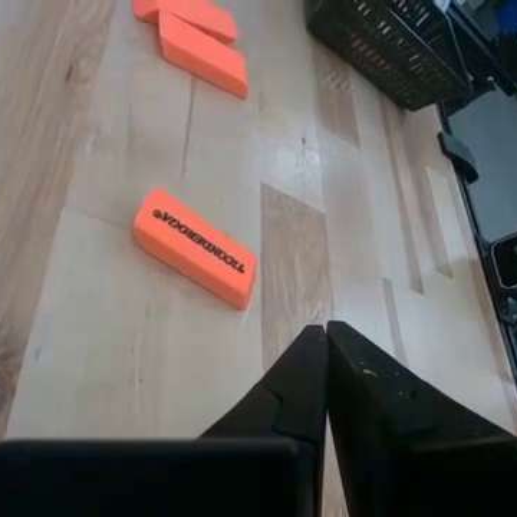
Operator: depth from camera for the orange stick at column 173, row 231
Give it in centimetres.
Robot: 17.5
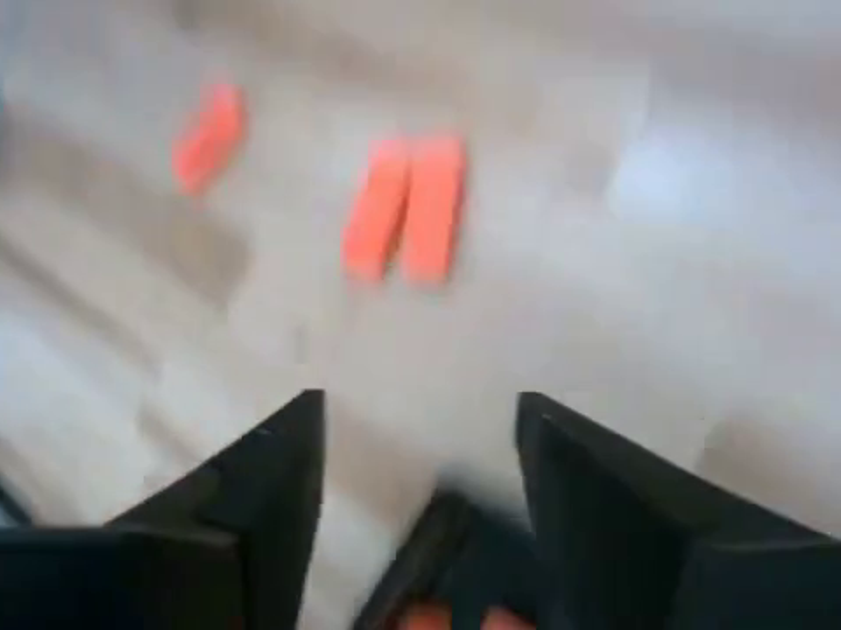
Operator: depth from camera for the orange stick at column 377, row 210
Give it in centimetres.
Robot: 26.3
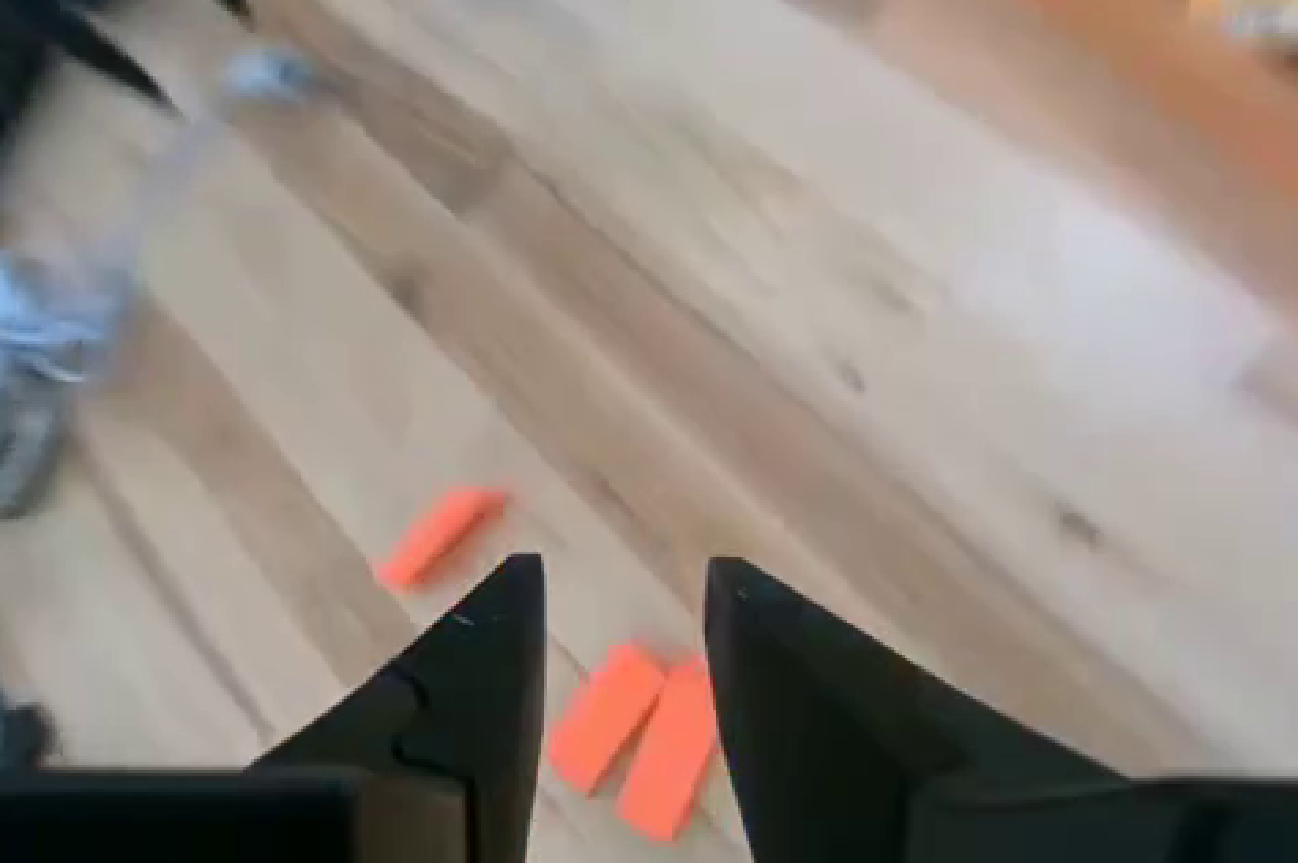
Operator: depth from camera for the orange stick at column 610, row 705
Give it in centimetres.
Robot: 30.2
